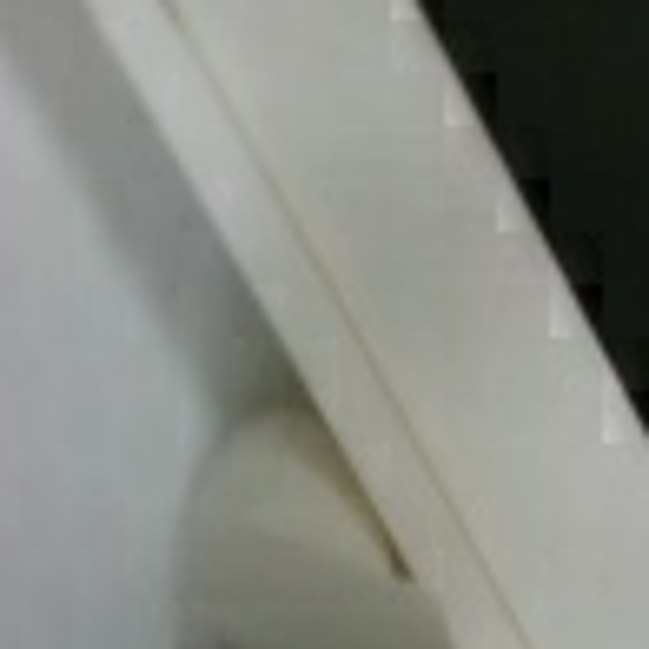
> What's the camera-distance offset of the point at [215, 387] beyond the point at [413, 632] (millimeters)? No need to be exact.
The point at [215, 387] is 29 millimetres farther back.
